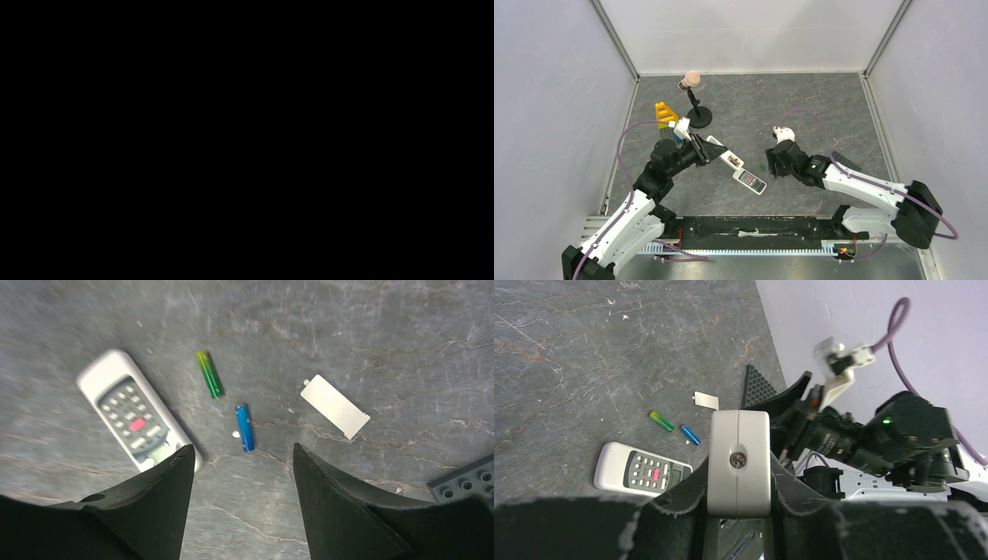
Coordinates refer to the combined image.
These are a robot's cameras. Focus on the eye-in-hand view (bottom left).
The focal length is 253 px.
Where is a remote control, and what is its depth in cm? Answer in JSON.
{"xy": [135, 417], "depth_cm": 22.6}
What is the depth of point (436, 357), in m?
0.213
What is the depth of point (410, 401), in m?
0.219
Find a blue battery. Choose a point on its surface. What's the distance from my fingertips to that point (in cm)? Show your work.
Where the fingertips would meet: at (243, 449), depth ≈ 14.9 cm
Blue battery: at (245, 428), depth ≈ 22.8 cm
Forward = object depth - fingertip depth = 22.8 - 14.9 = 7.9 cm
Right of the fingertips ≈ 0.1 cm
Down from the fingertips ≈ -1.1 cm
Straight-line distance = √(forward² + right² + down²) = √(7.9² + 0.1² + (-1.1)²) = 8.0 cm
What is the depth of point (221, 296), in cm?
22.3
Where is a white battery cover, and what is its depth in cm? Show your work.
Position in the image: (334, 405)
Edges: (305, 380), (360, 429)
Apparent size = √((360 - 305)² + (429 - 380)²) = 74 px
Physical size ≈ 6.5 cm
Distance = focal length × physical size / apparent size = 253 × 6.5 / 74 = 22.2 cm
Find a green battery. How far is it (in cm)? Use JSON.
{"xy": [210, 375], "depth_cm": 22.4}
